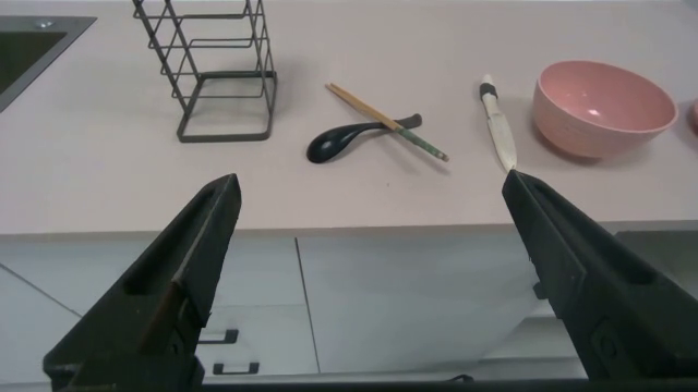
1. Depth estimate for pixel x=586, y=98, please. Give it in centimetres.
48.5 centimetres.
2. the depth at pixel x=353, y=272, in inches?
18.8 inches.
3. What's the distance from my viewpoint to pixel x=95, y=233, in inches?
14.2 inches.
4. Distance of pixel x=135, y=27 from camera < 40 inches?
Yes.
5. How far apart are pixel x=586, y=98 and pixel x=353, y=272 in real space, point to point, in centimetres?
39.8 centimetres.
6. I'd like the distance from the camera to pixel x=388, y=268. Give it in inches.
18.5 inches.
